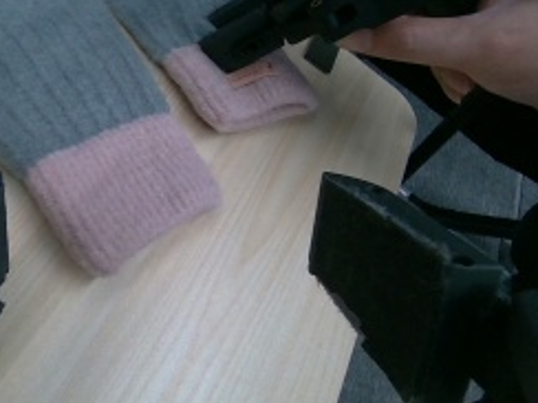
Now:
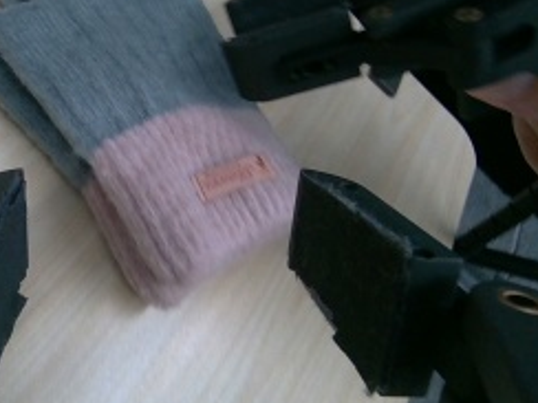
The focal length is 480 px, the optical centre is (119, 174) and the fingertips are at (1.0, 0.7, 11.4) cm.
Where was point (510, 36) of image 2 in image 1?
[340, 10]
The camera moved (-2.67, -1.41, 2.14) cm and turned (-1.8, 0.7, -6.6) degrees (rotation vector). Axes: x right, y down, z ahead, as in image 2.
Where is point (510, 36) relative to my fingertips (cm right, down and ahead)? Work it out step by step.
In image 1: (340, 10)
Lens distortion: small
Corrected for the turn = (340, 10) rotated by (1.8, -0.7, 6.6) degrees = (353, 20)
Parallax in x = 353 − 510 = -157 px
Pixels from centre = 353 − 119 = 234 px
Depth = (focal length × move right − pixels from centre × move ahead) / parallax = (480 × (-2.67) − 234 × 2.14) / (-157) = (-1281.6 − 500.76) / (-157) = -1782.36 / (-157) = 11.4 cm
Right of the camera = (x − centre x) × depth / focal length = (510 − 119) × 11.4 / 480 = 9.3 cm
Down from the camera = (y − centre y) × depth / focal length = (36 − 174) × 11.4 / 480 = -3.3 cm
From the fingertips = (right, down, depth) − fingertips = (9.3, -3.3, 11.4) − (1.0, 0.7, 11.4) = (8.3, -4.0, 0.0) cm
Is that point where the fingertips would close? no
